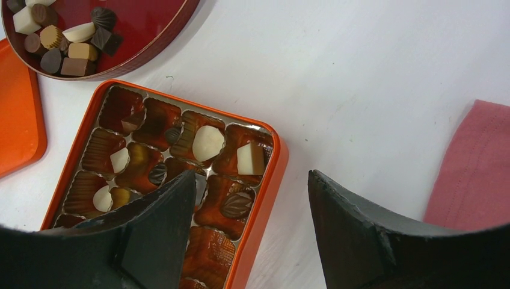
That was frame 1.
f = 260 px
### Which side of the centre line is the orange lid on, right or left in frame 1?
left

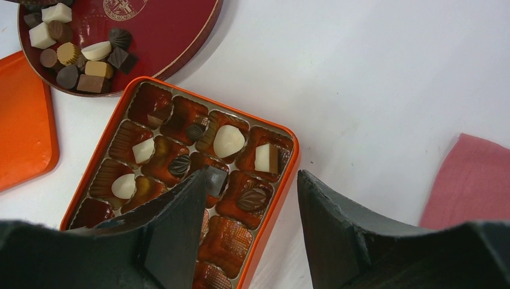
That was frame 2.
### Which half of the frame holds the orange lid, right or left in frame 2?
left

